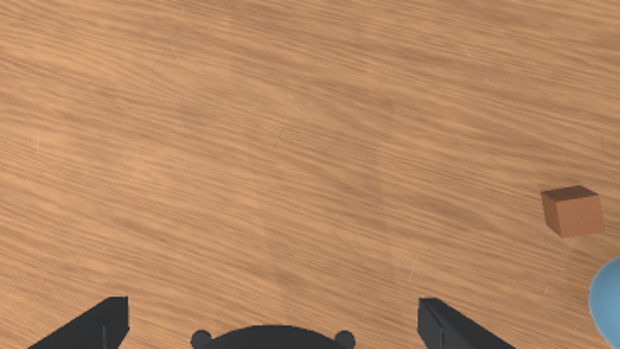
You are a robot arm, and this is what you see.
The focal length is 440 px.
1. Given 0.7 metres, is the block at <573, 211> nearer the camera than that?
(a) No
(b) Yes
b
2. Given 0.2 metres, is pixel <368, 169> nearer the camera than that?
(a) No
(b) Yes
a
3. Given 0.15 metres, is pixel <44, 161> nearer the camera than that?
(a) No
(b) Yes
a
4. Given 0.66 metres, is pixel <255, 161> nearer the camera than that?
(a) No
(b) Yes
b
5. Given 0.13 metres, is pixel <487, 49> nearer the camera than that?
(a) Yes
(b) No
b
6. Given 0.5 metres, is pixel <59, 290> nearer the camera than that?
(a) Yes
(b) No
a
